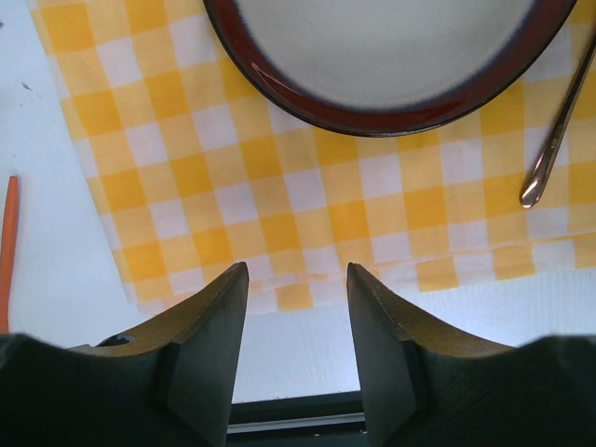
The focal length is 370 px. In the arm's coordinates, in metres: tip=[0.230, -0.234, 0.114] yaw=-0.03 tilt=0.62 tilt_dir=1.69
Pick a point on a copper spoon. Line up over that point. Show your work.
Copper spoon: at (535, 185)
Where the gripper would land: (313, 217)
Gap right in the image ~ 0.135 m
Gap up in the image ~ 0.022 m
Image right, in the arm's axes = (cos(yaw), sin(yaw)) = (cos(-0.03), sin(-0.03)) = (1.000, -0.030)
Image up, in the arm's axes = (-sin(yaw), cos(yaw)) = (0.030, 1.000)
Move = gap right * image right + gap up * image up = 0.135 * (1.000, -0.030) + 0.022 * (0.030, 1.000) = (0.136, 0.018) m
New position = tip + move = (0.230, -0.234) + (0.136, 0.018) = (0.366, -0.216) m
Length of the move = sqrt(0.136**2 + 0.018**2) = 0.137 m
Lined up before the move (within 0.02 m)? 0.137 >= 0.02, so no
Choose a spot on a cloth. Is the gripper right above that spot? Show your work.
Cloth: at (208, 179)
Where the gripper would land: (313, 217)
Gap right in the image ~ -0.069 m
Gap up in the image ~ 0.024 m
Image right, in the arm's axes = (cos(yaw), sin(yaw)) = (cos(-0.03), sin(-0.03)) = (1.000, -0.030)
Image up, in the arm's axes = (-sin(yaw), cos(yaw)) = (0.030, 1.000)
Move = gap right * image right + gap up * image up = -0.069 * (1.000, -0.030) + 0.024 * (0.030, 1.000) = (-0.068, 0.026) m
New position = tip + move = (0.230, -0.234) + (-0.068, 0.026) = (0.162, -0.208) m
Length of the move = sqrt((-0.068)**2 + 0.026**2) = 0.073 m
Lined up (within 0.02 m)? 0.073 >= 0.02, so no
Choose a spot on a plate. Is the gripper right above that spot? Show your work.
Plate: at (357, 67)
Where the gripper would land: (313, 217)
Gap right in the image ~ 0.024 m
Gap up in the image ~ 0.090 m
Image right, in the arm's axes = (cos(yaw), sin(yaw)) = (cos(-0.03), sin(-0.03)) = (1.000, -0.030)
Image up, in the arm's axes = (-sin(yaw), cos(yaw)) = (0.030, 1.000)
Move = gap right * image right + gap up * image up = 0.024 * (1.000, -0.030) + 0.090 * (0.030, 1.000) = (0.027, 0.089) m
New position = tip + move = (0.230, -0.234) + (0.027, 0.089) = (0.257, -0.145) m
Length of the move = sqrt(0.027**2 + 0.089**2) = 0.093 m
Lined up (within 0.02 m)? 0.093 >= 0.02, so no
